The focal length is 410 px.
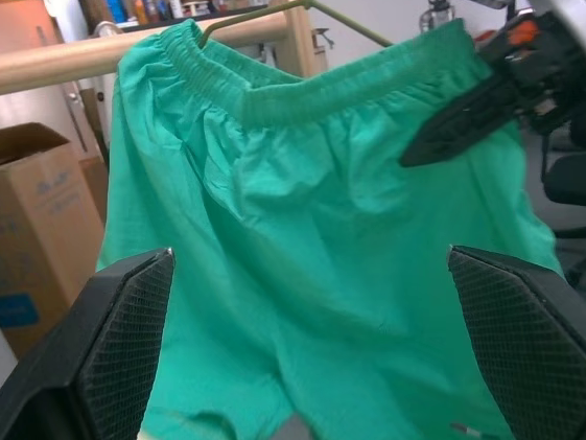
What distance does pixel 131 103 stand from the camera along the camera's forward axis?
0.287 metres

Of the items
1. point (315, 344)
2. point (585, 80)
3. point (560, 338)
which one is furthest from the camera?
point (315, 344)

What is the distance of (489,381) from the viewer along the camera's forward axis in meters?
0.091

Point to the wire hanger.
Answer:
(289, 6)

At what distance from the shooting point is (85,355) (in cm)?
6.0

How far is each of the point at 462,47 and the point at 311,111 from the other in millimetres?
96

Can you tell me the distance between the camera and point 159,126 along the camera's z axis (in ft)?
0.961

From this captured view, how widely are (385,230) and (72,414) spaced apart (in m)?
0.254

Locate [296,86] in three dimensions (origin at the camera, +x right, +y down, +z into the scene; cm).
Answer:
(0.2, -8.6, 26.6)

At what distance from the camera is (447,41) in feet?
0.808

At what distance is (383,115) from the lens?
0.262 metres

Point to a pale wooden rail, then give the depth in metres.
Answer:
[61, 65], 0.295 metres

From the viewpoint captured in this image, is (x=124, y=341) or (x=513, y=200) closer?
(x=124, y=341)

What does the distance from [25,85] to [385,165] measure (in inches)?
10.57

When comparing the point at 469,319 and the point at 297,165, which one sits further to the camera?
the point at 297,165

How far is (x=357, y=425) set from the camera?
0.323 m

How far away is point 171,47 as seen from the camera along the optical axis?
0.985 ft

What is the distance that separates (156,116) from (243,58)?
0.077m

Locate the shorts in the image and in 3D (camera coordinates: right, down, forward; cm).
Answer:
[331, 255], at (2.8, 2.6, 30.7)

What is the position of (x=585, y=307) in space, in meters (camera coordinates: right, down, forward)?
(0.049, 0.015, 0.070)
